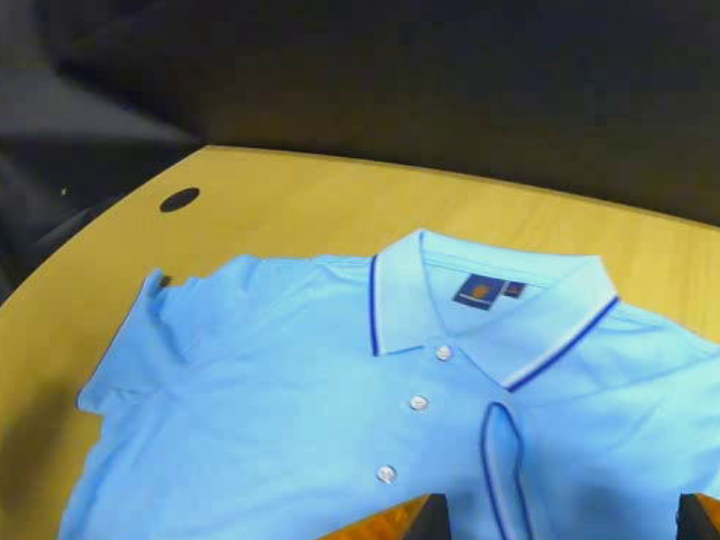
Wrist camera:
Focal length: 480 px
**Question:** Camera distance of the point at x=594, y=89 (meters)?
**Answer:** The depth is 0.278 m.

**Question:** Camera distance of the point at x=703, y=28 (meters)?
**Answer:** The depth is 0.190 m.

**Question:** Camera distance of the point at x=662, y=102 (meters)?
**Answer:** The depth is 0.252 m.

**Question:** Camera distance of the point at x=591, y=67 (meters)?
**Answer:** The depth is 0.265 m.

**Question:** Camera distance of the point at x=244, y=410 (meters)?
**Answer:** The depth is 0.282 m.

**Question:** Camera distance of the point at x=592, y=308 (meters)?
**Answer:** The depth is 0.272 m.

